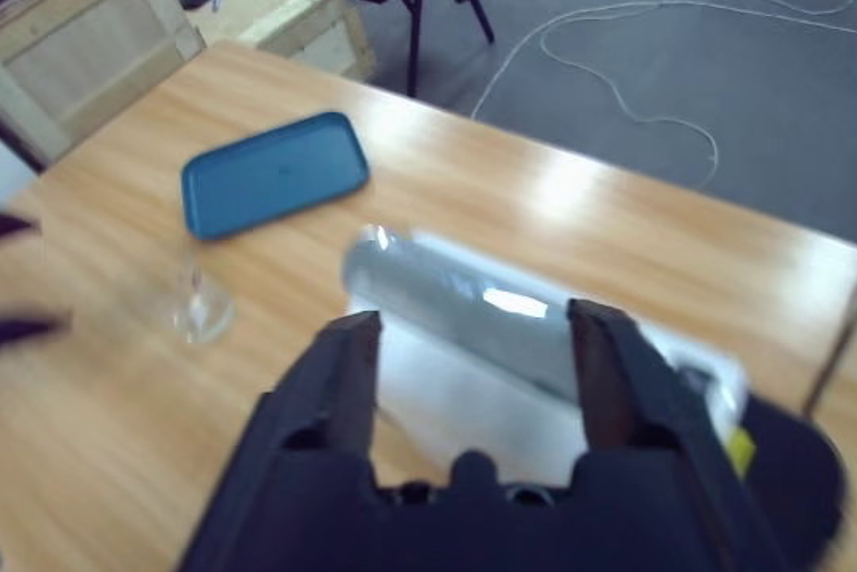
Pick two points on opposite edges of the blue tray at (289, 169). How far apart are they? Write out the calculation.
Physical size ≈ 23.8 cm
Edges: (185, 204), (359, 144)
Size in pixels = √((359 - 185)² + (204 - 144)²) = 184 px
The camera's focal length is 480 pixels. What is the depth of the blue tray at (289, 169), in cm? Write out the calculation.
Distance = focal length × physical size / size in pixels = 480 × 23.8 / 184 = 62.1 cm
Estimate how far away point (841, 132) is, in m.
1.631
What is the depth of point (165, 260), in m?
0.579
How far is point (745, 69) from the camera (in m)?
1.840
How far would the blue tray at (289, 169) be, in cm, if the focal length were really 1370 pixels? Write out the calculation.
Distance = focal length × physical size / size in pixels = 1370 × 23.8 / 184 = 177.2 cm
